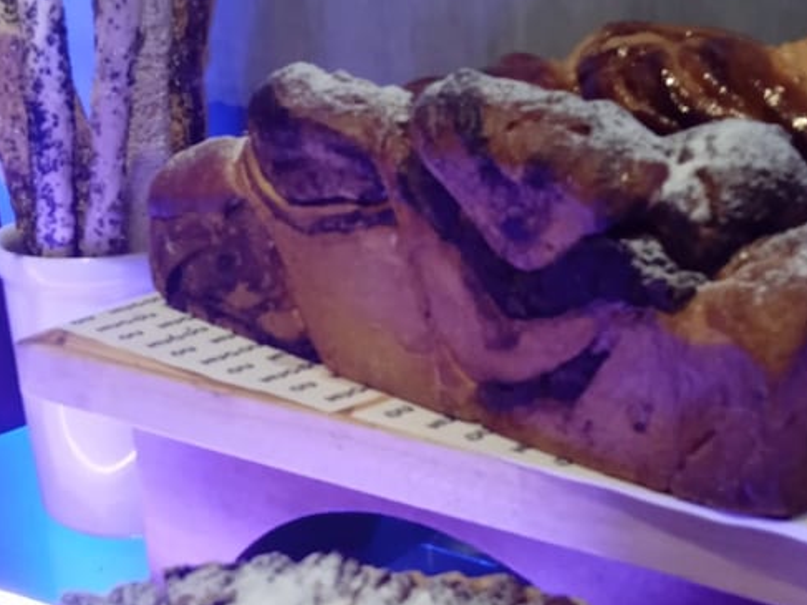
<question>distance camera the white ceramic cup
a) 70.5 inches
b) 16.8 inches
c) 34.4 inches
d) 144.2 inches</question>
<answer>c)</answer>
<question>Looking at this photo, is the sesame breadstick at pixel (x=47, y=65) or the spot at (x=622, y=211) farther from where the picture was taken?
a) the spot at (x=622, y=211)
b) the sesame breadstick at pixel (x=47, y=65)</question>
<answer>b)</answer>
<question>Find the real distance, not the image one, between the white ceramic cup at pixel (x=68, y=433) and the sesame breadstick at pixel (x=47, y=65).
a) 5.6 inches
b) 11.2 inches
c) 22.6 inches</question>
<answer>a)</answer>
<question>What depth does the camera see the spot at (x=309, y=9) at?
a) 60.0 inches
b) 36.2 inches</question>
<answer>b)</answer>
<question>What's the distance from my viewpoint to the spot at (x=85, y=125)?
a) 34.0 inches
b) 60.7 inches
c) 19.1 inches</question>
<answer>a)</answer>
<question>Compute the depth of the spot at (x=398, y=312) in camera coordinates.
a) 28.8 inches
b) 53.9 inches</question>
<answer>a)</answer>
